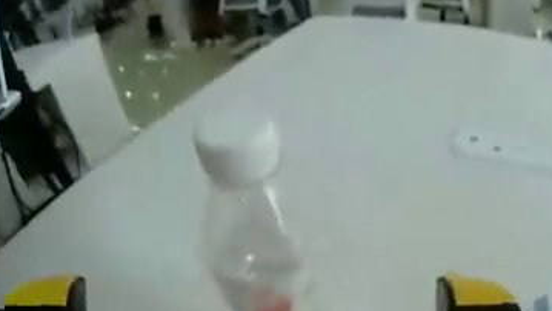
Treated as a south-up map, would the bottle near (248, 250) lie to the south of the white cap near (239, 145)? no
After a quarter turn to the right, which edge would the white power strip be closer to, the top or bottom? bottom
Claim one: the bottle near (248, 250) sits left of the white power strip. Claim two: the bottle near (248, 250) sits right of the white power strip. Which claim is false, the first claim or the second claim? the second claim
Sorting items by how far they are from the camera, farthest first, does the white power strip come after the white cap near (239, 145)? no
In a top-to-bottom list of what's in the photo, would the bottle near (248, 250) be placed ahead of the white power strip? no
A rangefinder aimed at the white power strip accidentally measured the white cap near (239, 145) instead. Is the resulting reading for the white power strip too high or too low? too low
